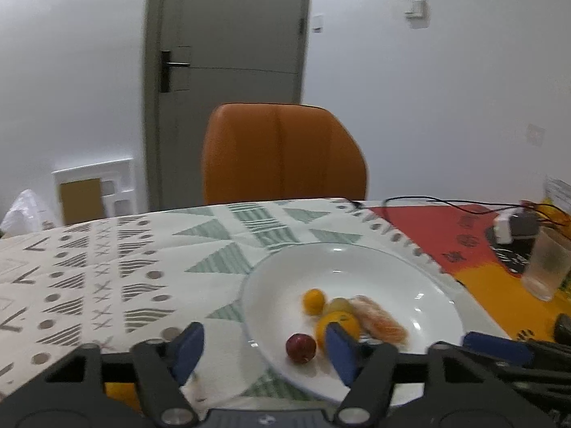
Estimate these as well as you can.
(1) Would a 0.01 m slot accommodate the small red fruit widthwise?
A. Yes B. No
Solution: B
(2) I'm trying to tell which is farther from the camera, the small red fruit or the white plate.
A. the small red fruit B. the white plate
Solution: B
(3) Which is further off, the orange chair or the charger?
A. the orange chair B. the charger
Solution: A
